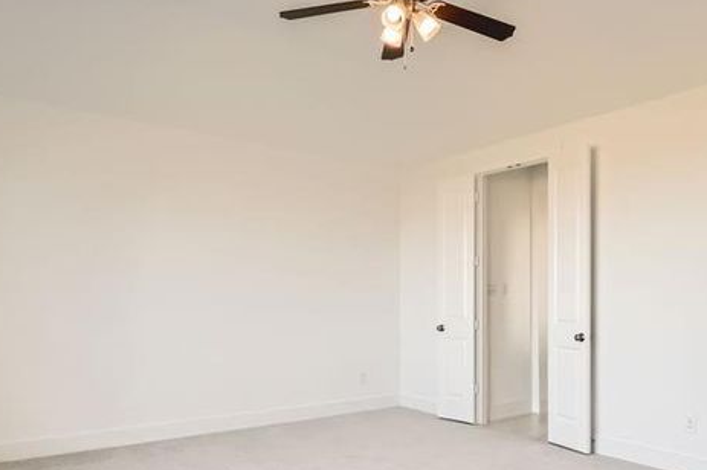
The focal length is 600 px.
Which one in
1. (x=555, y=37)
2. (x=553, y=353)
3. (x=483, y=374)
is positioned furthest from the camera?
(x=483, y=374)

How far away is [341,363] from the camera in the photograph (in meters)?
6.19

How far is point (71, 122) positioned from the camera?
203 inches

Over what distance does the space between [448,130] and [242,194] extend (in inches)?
77.5

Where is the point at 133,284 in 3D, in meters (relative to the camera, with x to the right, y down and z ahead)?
(-1.75, 0.44, 5.27)

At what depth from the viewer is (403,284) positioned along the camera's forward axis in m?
6.62

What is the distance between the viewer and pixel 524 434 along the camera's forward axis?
5012 mm

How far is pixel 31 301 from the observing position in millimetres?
4898

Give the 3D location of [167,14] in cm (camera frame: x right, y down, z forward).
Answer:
(-107, -130, 402)

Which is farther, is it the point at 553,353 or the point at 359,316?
the point at 359,316

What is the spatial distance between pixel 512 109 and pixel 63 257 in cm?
368

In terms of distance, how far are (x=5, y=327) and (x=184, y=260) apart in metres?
1.36

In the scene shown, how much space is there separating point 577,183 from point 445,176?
5.77 ft

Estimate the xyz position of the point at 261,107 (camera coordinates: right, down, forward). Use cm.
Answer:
(-69, -101, 523)

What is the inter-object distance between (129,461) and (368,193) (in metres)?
3.42

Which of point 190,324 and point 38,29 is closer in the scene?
point 38,29

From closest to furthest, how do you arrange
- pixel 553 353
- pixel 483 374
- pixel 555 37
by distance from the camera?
pixel 555 37 < pixel 553 353 < pixel 483 374

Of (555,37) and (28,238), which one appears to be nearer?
(555,37)

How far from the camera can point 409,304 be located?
6513 mm

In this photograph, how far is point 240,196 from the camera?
5.80 meters

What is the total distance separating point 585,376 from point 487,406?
1459mm

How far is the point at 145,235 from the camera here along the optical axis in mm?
5351

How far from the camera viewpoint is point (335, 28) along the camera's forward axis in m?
4.11
